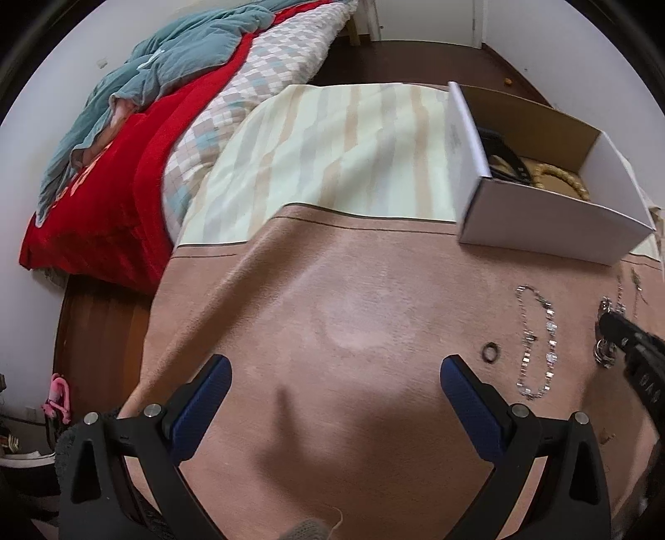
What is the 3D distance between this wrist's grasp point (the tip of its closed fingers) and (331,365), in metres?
0.032

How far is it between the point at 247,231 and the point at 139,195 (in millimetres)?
177

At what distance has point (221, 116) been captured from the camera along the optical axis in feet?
0.895

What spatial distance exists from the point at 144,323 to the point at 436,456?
3.256 feet

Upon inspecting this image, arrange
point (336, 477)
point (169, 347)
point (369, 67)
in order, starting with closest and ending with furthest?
point (336, 477) < point (169, 347) < point (369, 67)

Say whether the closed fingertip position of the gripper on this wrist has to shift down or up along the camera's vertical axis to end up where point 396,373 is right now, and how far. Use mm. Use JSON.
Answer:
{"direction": "down", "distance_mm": 22}

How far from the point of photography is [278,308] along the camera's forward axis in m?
0.174

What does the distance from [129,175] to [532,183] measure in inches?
17.92

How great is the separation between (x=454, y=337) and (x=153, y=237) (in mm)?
343

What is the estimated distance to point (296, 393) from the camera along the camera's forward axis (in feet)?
0.503

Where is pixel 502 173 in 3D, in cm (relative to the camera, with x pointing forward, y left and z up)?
(16.3, -13.9, 9.0)

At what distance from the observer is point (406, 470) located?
0.122m

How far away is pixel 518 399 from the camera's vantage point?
0.401 feet

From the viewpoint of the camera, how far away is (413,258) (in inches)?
6.78

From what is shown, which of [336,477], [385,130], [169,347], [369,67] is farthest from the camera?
[369,67]

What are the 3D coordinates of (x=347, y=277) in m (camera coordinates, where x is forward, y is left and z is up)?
(0.175, -0.009, 0.003)

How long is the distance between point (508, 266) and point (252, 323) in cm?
19.1

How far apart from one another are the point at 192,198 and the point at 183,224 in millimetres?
37

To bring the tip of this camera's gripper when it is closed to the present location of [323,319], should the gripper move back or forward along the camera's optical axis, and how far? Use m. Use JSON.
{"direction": "forward", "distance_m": 0.037}

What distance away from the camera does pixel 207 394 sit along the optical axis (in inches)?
3.24

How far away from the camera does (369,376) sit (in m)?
0.150

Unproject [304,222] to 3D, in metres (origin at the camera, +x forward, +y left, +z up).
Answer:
(0.177, 0.021, 0.042)

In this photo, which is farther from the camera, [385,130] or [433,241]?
[385,130]

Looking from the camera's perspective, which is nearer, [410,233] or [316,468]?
[316,468]

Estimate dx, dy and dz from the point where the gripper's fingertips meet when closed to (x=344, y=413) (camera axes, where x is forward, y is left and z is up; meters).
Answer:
(0.013, -0.007, -0.048)

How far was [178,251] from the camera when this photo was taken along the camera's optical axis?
8.29 inches
